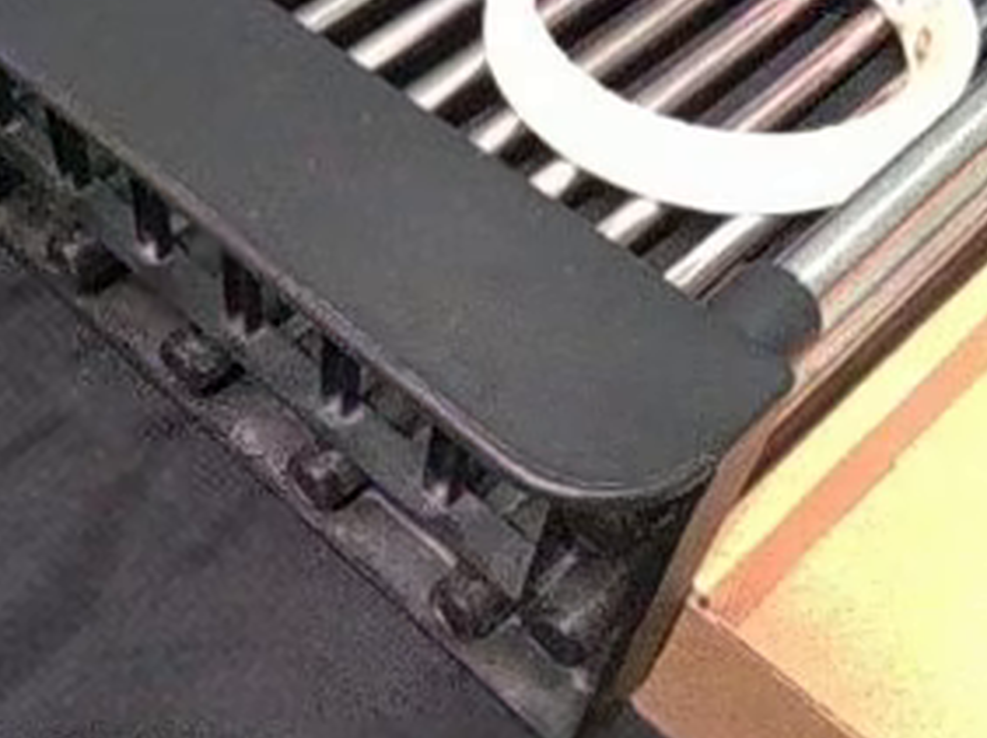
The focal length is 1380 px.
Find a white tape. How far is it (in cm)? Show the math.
Position in the image: (663, 159)
Edge pixels: (484, 34), (978, 34)
Apparent span = 978 - 484 = 494 px
Actual span ≈ 9.4 cm
Depth = focal length × actual span / apparent span = 1380 × 9.4 / 494 = 26.3 cm
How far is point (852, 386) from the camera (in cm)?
20.1
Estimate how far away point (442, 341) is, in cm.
14.2
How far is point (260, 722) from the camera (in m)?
0.212
